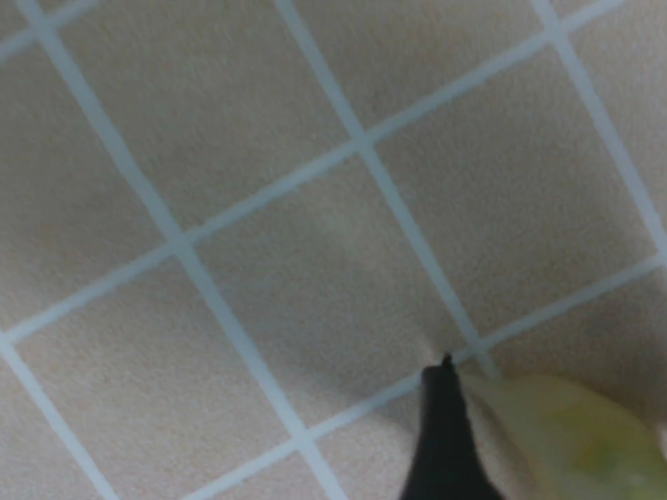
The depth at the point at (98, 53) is 119 mm.
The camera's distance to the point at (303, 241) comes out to 125 mm.
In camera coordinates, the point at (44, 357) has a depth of 127 mm.
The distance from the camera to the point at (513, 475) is 131 mm.
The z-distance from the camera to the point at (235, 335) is 127 mm.
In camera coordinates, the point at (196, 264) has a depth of 125 mm.
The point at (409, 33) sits 120 mm from the camera.
